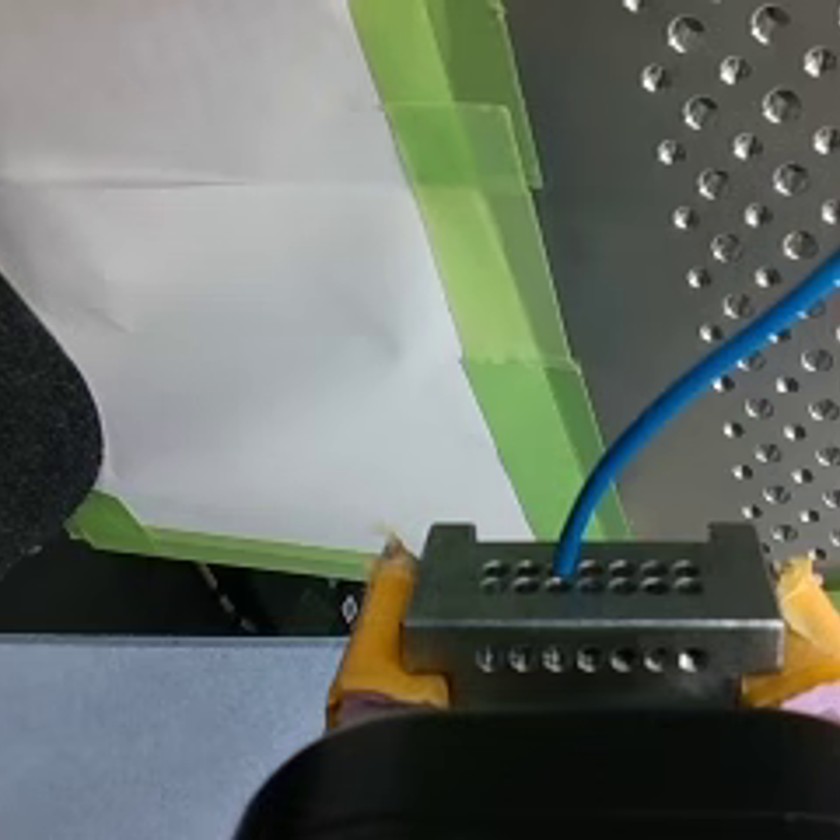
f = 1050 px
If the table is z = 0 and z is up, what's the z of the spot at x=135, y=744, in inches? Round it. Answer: 3
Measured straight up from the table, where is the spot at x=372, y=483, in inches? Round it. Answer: 0
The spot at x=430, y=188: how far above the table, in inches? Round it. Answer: 0
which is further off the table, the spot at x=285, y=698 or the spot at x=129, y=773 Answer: spot at x=129, y=773
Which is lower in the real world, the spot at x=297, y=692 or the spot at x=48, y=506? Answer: spot at x=48, y=506
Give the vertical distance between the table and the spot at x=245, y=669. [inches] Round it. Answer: 2
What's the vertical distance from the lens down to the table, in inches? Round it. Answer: 9
